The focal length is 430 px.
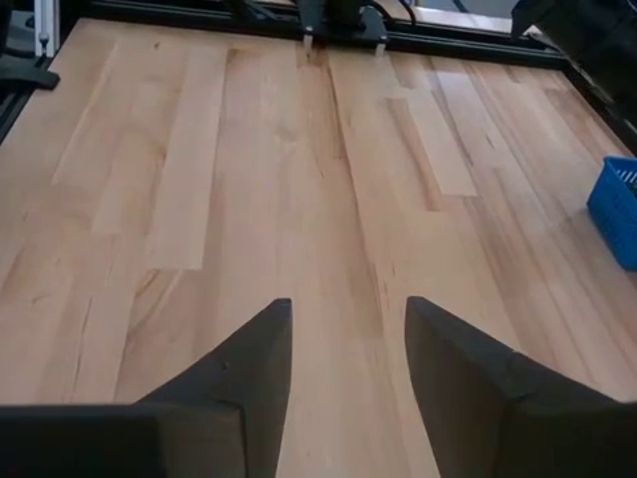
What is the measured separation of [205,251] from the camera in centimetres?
35.0

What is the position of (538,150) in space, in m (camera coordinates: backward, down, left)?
(-0.527, -0.107, -0.268)

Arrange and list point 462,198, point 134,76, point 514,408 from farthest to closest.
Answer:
point 134,76, point 462,198, point 514,408

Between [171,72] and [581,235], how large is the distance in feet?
1.608

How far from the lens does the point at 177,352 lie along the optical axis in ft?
0.955

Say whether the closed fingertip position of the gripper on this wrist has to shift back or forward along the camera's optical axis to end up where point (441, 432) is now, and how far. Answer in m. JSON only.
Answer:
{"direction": "back", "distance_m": 0.025}

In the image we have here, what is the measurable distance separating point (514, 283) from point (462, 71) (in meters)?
0.384

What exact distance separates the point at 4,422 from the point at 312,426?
26.3cm

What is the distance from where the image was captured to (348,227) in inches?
15.43

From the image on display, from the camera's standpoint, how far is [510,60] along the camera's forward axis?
673 millimetres

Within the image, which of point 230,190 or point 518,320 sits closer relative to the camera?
point 518,320

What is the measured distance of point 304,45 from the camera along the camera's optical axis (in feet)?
1.989

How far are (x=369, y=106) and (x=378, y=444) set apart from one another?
0.390m

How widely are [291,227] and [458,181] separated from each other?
19.9 cm

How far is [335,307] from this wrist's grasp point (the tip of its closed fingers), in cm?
22.8

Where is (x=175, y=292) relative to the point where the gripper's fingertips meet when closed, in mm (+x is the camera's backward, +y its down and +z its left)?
(-212, 21, 116)

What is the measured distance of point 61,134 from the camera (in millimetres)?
415

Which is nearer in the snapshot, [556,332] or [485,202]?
[556,332]

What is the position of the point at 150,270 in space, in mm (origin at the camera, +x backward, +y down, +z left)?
(-331, 24, 130)

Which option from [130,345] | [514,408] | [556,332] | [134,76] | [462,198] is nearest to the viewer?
[514,408]

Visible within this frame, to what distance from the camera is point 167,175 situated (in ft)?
1.311

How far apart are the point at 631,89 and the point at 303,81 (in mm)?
344

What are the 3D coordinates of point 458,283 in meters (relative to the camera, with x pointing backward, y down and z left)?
(-0.370, 0.038, -0.120)

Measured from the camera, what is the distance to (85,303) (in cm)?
30.4

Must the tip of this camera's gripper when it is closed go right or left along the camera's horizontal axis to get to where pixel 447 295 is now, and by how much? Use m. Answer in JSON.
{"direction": "right", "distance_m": 0.099}

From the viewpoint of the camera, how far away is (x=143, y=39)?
0.554 meters

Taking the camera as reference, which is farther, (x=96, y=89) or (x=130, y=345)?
(x=96, y=89)
